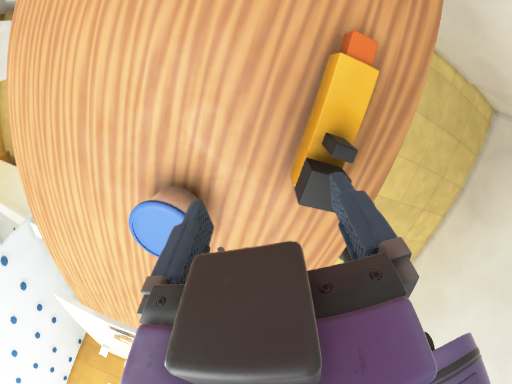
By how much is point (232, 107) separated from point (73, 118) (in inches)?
10.81

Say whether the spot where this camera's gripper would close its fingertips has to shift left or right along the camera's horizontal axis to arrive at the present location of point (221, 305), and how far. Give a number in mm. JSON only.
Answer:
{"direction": "left", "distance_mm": 17}

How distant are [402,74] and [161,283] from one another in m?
0.344

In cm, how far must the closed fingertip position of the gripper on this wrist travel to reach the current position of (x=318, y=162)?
10.9

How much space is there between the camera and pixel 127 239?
37.7 centimetres

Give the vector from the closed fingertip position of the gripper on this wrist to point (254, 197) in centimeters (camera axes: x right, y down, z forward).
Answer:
(-1.1, 0.1, 16.0)

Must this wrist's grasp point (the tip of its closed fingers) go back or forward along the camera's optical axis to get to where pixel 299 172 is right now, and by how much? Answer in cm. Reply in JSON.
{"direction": "forward", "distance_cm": 9.4}

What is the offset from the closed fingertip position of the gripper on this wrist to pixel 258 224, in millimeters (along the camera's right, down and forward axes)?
(-5, 45, 186)

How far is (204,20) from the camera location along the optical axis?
0.633 feet

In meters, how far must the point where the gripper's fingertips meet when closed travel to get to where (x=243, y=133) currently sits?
0.141

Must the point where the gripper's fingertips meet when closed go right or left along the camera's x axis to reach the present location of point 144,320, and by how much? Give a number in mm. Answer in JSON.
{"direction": "left", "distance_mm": 51}

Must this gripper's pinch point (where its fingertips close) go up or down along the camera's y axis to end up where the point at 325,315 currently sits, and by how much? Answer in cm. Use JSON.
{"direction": "down", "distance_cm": 2.9}

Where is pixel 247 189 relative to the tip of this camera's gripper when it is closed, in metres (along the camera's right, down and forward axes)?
(-0.021, -0.011, 0.153)

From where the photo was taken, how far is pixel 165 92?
0.239 meters

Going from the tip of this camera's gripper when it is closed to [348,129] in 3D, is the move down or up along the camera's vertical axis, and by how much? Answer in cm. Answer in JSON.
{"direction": "up", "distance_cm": 7.9}

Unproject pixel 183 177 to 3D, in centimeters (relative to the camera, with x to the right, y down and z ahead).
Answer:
(-10.7, -2.1, 30.3)

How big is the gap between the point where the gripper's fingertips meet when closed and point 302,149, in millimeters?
127

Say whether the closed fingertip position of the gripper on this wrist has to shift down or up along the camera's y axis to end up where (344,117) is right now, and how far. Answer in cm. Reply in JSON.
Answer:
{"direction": "up", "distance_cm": 9.1}

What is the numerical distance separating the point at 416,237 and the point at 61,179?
214.2cm

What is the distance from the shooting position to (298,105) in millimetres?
248
